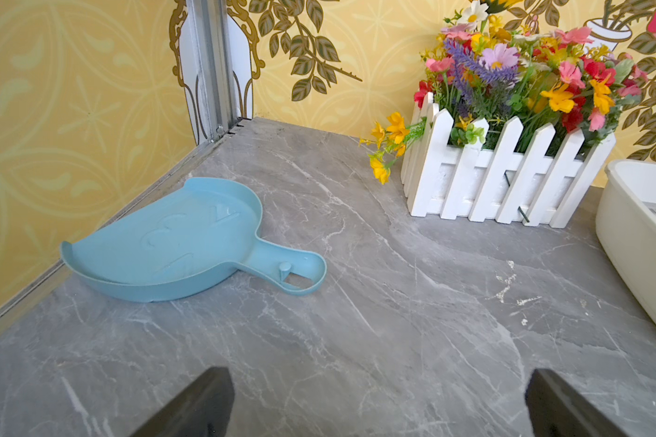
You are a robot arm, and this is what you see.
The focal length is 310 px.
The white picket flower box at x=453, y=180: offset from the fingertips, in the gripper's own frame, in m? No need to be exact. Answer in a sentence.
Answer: The TCP reaches the white picket flower box at x=453, y=180 after a tool-frame translation of 0.09 meters right, 0.04 meters down and 0.25 meters forward.
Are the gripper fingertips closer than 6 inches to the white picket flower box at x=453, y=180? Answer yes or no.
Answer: No.
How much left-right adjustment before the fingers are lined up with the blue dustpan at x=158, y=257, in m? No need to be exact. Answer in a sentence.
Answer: Lining my fingers up with the blue dustpan at x=158, y=257 takes a sideways move of 0.18 meters left.
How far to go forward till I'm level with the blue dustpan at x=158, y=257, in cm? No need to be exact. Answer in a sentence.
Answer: Counting only the direction the gripper points, the blue dustpan at x=158, y=257 is ahead of the jaw tips by 15 centimeters.
